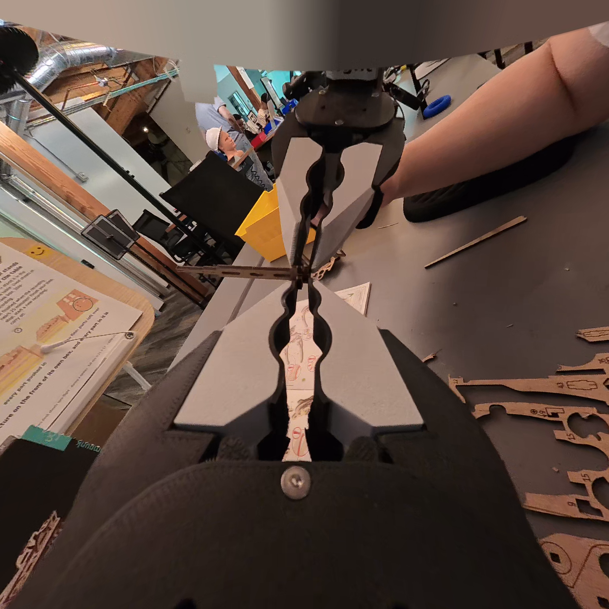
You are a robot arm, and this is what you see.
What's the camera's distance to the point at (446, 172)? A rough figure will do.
0.30 meters
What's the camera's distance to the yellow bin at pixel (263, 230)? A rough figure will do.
0.54 meters
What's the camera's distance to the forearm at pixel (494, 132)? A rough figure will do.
0.27 meters
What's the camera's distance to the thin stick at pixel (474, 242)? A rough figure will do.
0.28 meters
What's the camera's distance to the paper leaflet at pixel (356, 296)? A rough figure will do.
0.35 meters
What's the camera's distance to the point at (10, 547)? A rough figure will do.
0.22 meters
